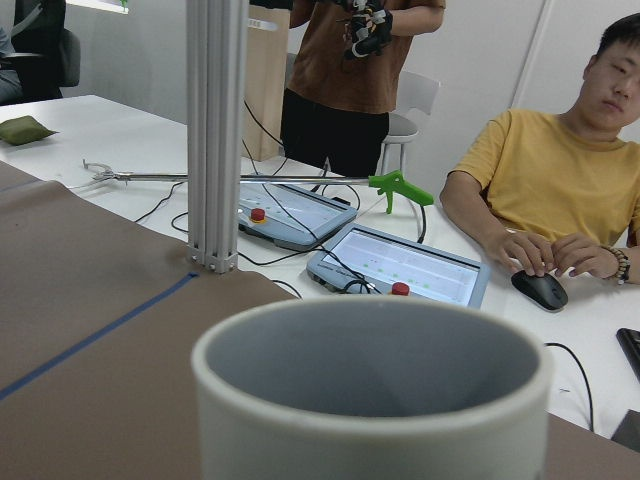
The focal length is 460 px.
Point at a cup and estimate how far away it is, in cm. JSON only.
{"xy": [354, 387], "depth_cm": 15.6}
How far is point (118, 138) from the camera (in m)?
1.331
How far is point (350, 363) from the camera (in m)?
0.154
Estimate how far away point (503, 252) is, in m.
0.920
